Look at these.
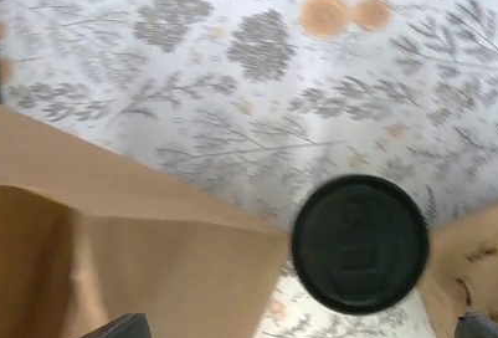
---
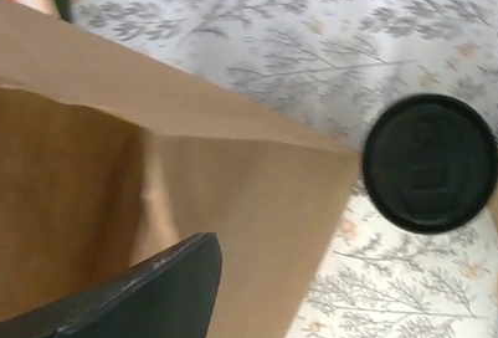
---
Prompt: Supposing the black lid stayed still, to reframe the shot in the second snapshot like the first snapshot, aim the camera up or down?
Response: Up.

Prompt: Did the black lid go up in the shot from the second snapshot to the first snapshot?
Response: No.

